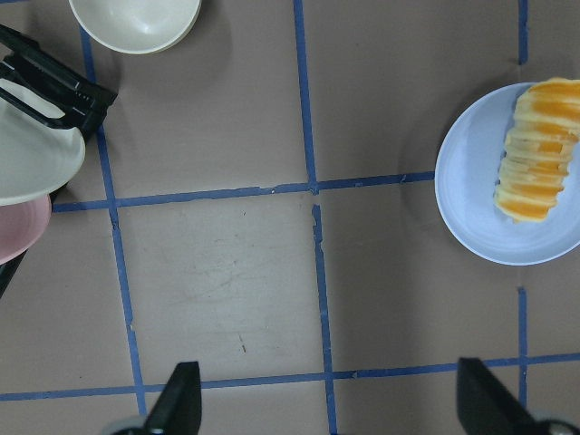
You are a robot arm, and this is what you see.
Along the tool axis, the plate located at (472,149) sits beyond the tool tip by 33.0 cm.
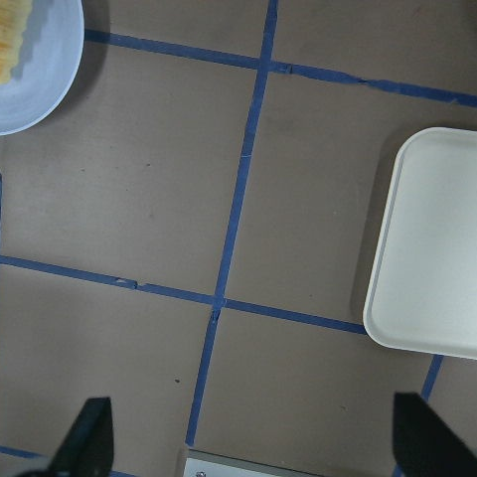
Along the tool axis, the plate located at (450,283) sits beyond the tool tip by 29.9 cm.
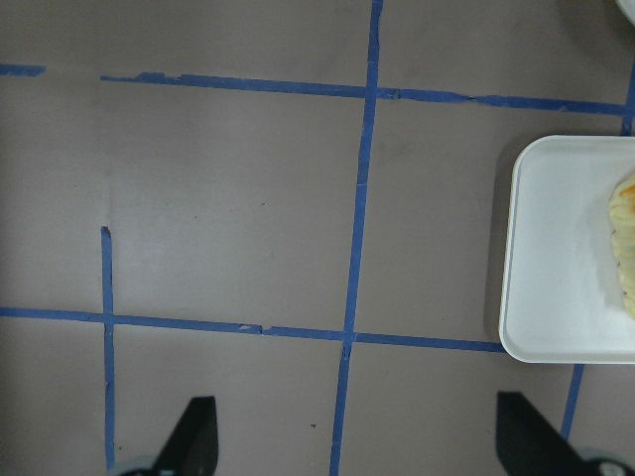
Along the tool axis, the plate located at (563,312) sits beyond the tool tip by 29.3 cm.
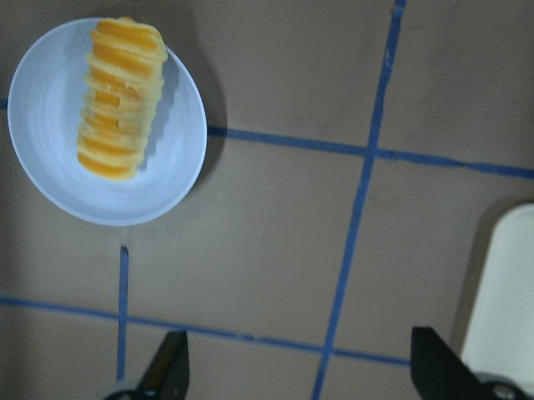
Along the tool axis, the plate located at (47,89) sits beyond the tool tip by 24.3 cm.
